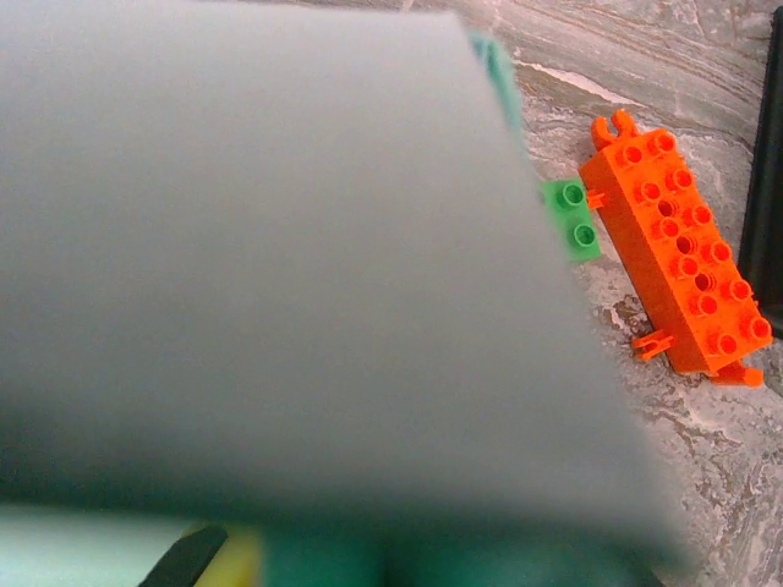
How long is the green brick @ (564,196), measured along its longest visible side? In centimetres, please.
3.1
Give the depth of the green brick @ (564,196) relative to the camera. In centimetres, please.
17.6
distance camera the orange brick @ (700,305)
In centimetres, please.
17.8
